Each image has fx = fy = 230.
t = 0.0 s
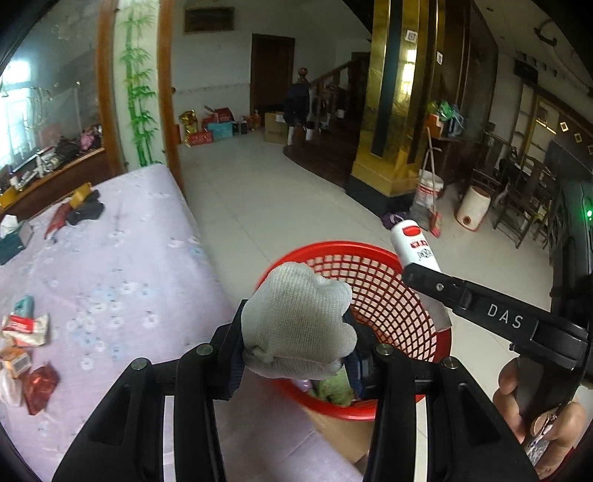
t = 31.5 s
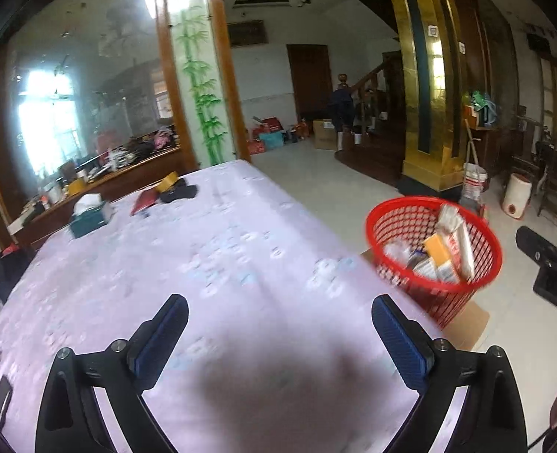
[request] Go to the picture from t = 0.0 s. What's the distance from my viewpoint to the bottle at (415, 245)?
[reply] ~0.167m
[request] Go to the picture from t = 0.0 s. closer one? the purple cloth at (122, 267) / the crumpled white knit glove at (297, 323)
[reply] The crumpled white knit glove
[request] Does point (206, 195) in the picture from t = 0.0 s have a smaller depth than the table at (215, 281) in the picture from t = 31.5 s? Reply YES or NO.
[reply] NO
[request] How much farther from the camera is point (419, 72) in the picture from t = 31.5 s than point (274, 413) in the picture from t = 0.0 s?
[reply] 1.061m
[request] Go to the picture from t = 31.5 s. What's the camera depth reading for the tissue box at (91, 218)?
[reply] ~0.505m
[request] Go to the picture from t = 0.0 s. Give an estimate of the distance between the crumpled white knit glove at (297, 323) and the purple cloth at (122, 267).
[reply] ~0.315m
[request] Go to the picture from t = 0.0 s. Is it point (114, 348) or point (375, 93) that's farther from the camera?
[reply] Point (375, 93)
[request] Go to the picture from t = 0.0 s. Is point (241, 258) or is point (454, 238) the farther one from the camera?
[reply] Point (454, 238)
